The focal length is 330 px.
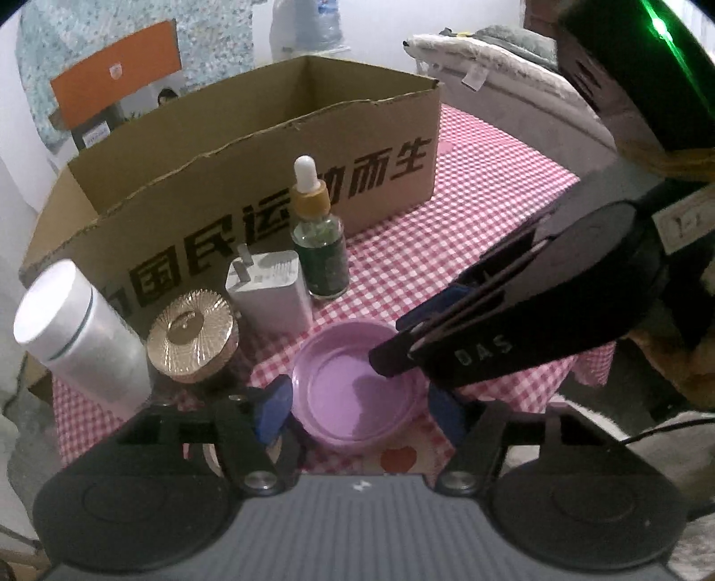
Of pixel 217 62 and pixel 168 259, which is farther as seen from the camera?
pixel 217 62

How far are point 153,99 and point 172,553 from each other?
4.174ft

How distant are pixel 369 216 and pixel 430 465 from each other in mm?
190

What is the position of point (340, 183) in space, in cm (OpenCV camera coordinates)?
(-1.5, -8.4, 22.0)

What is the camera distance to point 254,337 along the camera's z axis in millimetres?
215

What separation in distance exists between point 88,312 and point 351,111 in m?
0.186

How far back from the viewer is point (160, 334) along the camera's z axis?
16.9cm

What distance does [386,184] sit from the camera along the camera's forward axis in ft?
0.813

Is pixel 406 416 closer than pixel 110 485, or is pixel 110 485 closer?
pixel 110 485

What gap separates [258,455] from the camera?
6.9 cm

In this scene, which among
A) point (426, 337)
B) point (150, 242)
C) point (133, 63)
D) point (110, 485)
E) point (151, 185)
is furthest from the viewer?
point (133, 63)

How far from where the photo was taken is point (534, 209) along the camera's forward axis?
283 mm

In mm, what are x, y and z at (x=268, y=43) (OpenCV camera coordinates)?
(-527, -1477, 1401)

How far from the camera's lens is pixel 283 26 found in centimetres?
134.1

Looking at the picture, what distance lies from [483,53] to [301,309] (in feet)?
2.310

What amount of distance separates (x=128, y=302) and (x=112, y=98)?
108.2cm

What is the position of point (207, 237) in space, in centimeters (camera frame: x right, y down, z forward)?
(-9.4, -4.1, 18.6)

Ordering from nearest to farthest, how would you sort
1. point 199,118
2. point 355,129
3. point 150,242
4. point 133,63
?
point 150,242 < point 355,129 < point 199,118 < point 133,63

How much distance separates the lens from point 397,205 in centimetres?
27.3

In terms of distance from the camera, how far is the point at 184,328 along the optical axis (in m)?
0.170

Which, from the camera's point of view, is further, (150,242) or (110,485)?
(150,242)

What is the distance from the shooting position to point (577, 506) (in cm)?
4.5

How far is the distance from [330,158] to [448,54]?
687 millimetres
